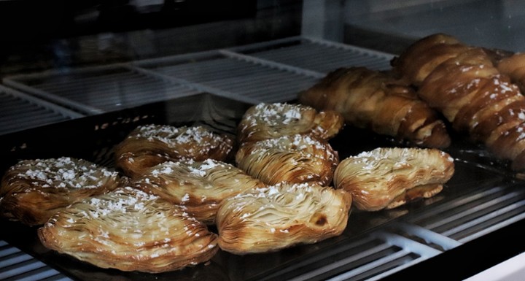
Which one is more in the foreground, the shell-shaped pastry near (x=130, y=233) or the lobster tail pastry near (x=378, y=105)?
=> the shell-shaped pastry
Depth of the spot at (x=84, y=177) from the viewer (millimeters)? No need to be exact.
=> around 830 millimetres
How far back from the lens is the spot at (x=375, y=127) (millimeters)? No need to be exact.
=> around 1007 millimetres
